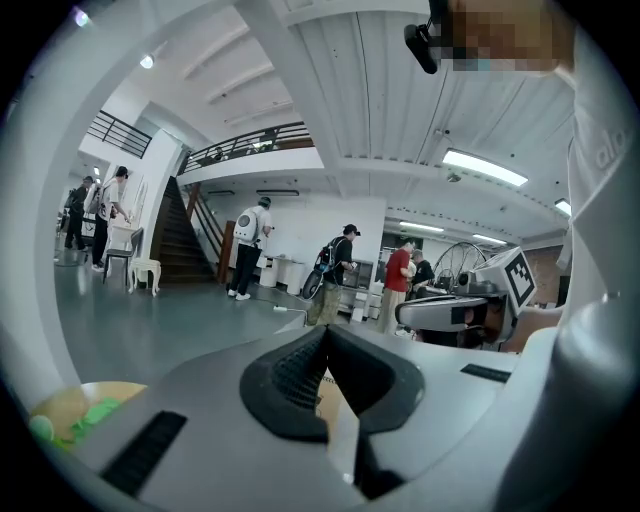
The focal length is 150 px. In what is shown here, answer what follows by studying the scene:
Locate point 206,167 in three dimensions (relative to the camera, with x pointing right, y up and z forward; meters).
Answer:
(-2.983, 2.230, 3.046)

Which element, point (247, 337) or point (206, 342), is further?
point (247, 337)

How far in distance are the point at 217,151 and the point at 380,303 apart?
233.94 inches

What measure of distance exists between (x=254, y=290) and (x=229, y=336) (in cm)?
165.3

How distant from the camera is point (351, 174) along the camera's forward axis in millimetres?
2756

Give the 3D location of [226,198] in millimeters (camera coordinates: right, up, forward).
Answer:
(-2930, 1689, 4073)

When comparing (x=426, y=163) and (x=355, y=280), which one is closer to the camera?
(x=426, y=163)

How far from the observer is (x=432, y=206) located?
122.80 inches

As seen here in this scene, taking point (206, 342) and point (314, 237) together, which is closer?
point (206, 342)

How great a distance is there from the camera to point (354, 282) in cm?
325.0

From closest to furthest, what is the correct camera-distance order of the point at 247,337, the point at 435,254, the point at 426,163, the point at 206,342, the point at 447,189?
the point at 206,342 < the point at 247,337 < the point at 426,163 < the point at 447,189 < the point at 435,254

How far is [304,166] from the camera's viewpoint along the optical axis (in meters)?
2.42

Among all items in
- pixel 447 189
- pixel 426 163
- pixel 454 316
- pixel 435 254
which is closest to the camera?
pixel 454 316

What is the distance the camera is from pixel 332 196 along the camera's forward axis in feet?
11.85

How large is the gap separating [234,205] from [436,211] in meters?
5.62

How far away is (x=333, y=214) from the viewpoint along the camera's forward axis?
356.6 cm

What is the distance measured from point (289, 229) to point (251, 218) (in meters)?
1.70

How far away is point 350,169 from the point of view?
230.2 centimetres

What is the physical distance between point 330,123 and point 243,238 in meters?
1.93

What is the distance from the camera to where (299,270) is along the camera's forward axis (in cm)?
317.3

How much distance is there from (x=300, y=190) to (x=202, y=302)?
10.791 ft

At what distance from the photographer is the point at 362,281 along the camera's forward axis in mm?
3230

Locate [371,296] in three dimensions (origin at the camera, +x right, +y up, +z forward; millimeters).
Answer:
(1152, -1000, 3264)
